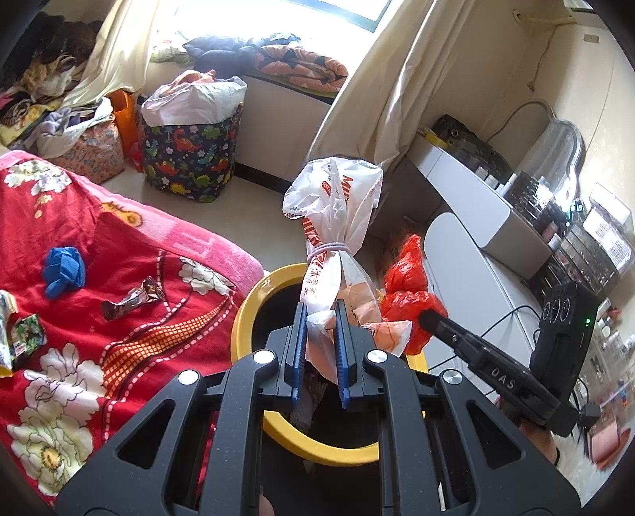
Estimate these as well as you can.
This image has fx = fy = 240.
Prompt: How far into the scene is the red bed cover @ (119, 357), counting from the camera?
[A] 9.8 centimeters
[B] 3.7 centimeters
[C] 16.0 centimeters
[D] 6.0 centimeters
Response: C

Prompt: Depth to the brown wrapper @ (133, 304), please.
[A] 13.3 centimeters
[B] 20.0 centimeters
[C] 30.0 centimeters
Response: B

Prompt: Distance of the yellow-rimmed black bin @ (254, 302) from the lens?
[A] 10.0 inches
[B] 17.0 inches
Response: A

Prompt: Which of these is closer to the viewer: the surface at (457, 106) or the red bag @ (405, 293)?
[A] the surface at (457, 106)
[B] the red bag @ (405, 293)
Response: B

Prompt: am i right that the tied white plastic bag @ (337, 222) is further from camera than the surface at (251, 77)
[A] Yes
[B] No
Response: B

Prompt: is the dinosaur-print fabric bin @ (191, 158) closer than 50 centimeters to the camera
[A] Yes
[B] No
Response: B

